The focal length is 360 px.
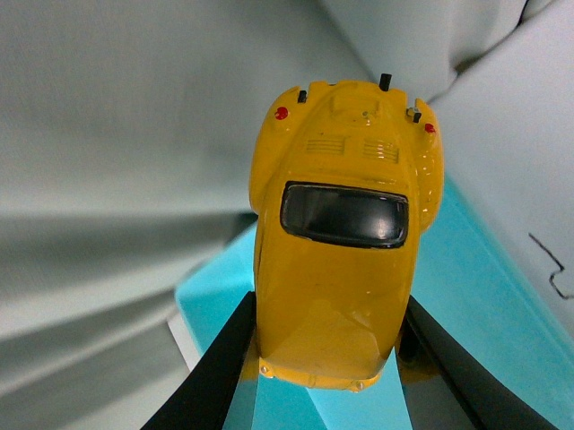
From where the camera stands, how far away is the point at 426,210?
0.082 m

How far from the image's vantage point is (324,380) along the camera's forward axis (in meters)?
0.089

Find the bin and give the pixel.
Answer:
(484,296)

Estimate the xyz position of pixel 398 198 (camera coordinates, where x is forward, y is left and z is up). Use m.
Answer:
(0.074, -0.023, 0.005)

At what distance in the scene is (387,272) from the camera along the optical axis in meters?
0.076

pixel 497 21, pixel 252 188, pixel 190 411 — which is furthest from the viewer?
pixel 497 21

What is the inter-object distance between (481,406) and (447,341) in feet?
0.047

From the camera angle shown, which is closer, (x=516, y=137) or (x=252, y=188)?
(x=252, y=188)

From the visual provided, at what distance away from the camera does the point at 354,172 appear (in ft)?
0.244

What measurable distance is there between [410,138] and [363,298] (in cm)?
3.7

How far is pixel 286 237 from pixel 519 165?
0.909 ft

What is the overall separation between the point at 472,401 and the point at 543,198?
0.269 m

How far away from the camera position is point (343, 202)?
7.4 cm

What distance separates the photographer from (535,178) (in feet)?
0.898

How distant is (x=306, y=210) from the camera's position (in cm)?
7.5

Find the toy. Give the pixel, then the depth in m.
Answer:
[345,232], 0.074 m

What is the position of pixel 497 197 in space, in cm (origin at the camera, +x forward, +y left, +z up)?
(28.4, -16.9, 1.8)

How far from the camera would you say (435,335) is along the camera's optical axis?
0.248 ft

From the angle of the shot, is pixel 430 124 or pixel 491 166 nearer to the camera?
pixel 430 124
